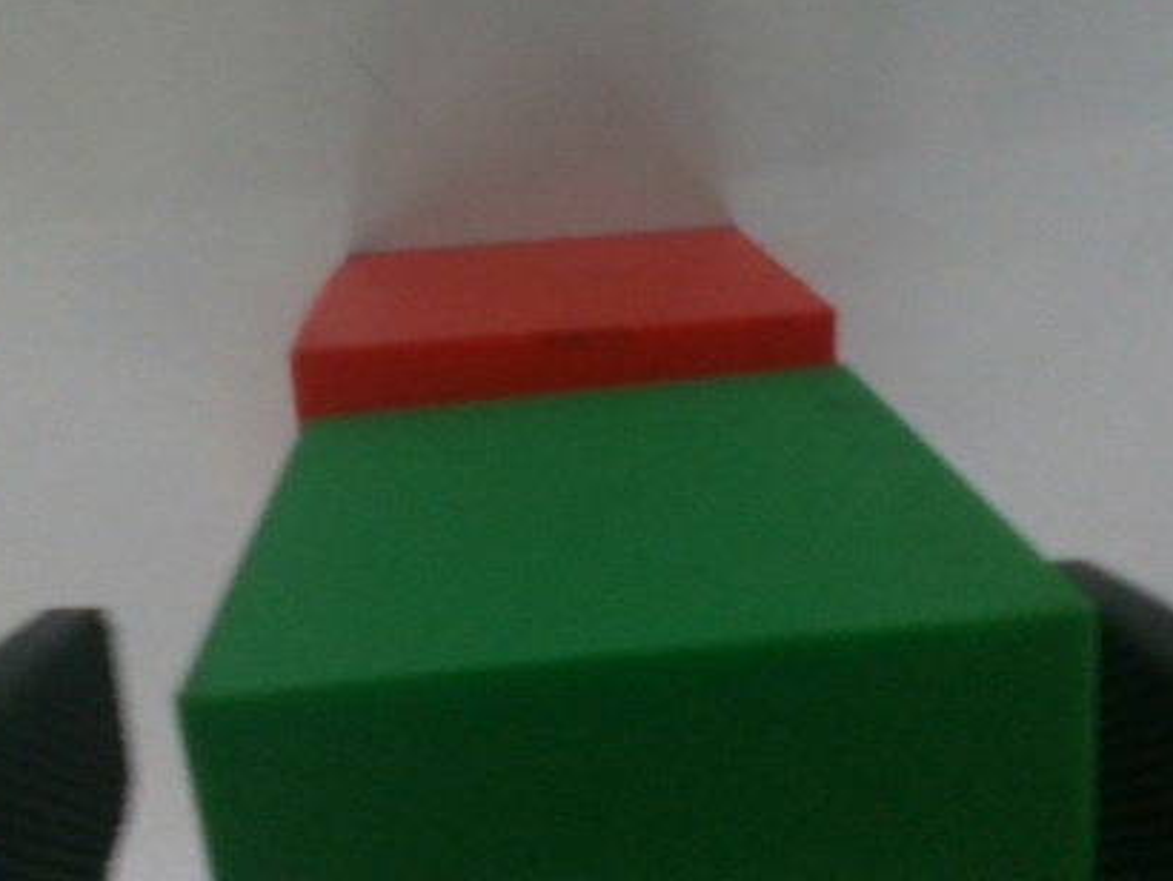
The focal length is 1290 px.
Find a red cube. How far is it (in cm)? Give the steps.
Location: (562, 321)
Endpoints: (297, 341), (806, 286)
Size in the image = √((806 − 297)² + (341 − 286)²) = 512 px
True size ≈ 5.4 cm
Distance from the camera = focal length × true size / size in the image = 1290 × 5.4 / 512 = 13.6 cm
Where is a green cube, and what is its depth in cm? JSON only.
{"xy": [639, 610], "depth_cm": 8.7}
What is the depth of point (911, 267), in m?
0.162
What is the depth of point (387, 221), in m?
0.161
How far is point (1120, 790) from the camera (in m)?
0.078
